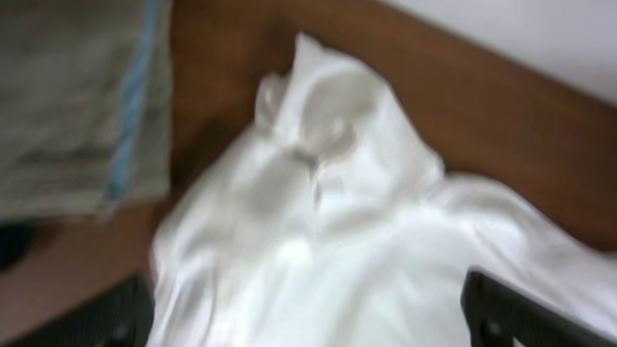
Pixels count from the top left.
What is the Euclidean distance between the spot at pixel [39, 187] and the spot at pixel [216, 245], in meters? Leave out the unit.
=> 0.115
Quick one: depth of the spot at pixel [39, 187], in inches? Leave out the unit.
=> 6.9
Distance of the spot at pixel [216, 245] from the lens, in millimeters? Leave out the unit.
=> 247
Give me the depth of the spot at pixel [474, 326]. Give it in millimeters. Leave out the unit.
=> 88
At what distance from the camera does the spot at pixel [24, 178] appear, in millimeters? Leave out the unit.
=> 174
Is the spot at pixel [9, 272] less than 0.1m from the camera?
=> No.
